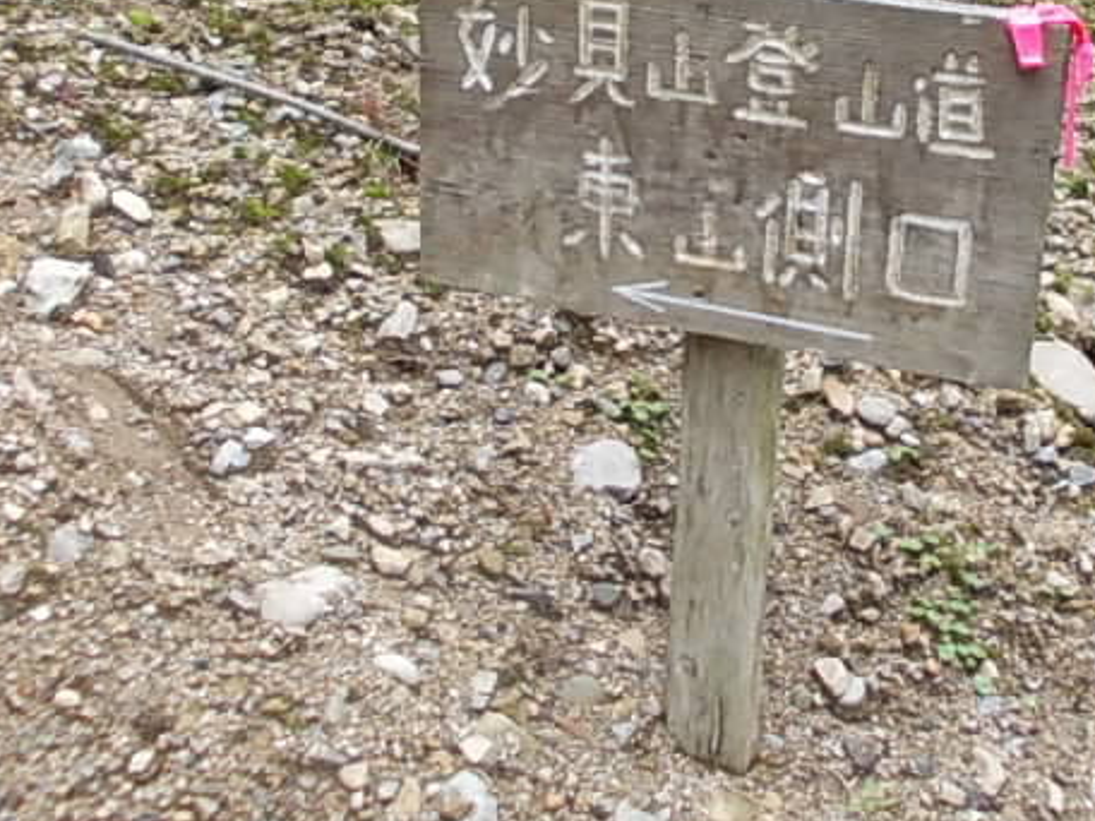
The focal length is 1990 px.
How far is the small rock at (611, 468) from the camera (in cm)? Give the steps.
Edge pixels: (569, 468), (642, 468)
True span ≈ 9.0 cm
Apparent span = 642 - 569 = 73 px
Distance = focal length · true span / apparent span = 1990 · 9.0 / 73 = 245.3 cm
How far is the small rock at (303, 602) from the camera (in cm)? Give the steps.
Edge pixels: (258, 613), (352, 582)
True span ≈ 11.2 cm
Apparent span = √((352 - 258)² + (613 - 582)²) = 99 px
Distance = focal length · true span / apparent span = 1990 · 11.2 / 99 = 225.1 cm
